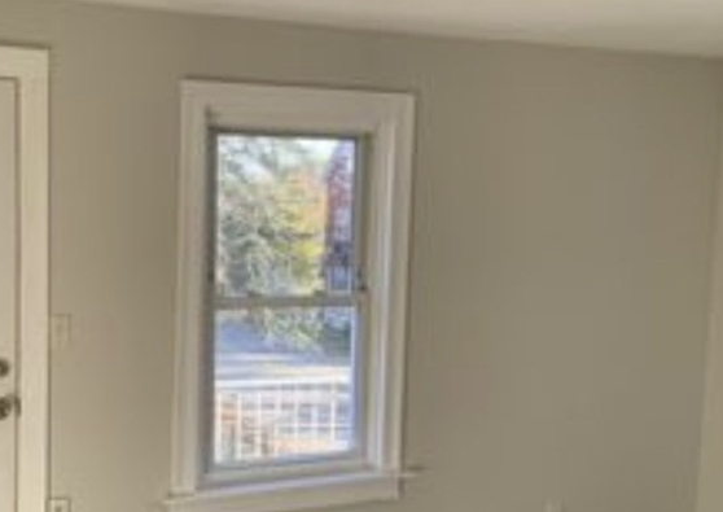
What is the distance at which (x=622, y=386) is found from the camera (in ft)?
14.5

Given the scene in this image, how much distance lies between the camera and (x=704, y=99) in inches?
177

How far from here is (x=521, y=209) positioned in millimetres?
4125

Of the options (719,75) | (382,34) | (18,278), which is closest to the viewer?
(18,278)

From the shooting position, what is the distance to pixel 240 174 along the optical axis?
3688 millimetres

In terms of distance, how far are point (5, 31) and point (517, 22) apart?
5.57ft

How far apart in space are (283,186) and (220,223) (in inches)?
10.8

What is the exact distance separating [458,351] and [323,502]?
781mm

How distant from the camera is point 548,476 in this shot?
14.0 ft

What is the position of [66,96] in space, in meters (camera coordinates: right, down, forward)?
(-0.93, -0.50, 3.27)

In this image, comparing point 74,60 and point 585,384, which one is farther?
point 585,384

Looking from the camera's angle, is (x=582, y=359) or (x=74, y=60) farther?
(x=582, y=359)

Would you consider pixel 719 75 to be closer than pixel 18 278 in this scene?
No

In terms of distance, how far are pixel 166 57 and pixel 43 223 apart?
0.68 m

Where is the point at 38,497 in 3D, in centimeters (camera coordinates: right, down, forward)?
(-105, 78, 328)

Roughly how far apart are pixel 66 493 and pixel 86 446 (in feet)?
0.54

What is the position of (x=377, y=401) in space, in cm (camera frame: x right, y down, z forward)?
(6, 55, 392)

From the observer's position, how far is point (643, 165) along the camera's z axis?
4.38 m

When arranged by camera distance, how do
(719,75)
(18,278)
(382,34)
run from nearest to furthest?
(18,278) < (382,34) < (719,75)

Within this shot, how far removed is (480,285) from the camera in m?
4.06

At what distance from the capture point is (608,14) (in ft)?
11.6

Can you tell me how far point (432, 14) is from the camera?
11.5 ft

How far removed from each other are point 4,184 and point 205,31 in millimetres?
842
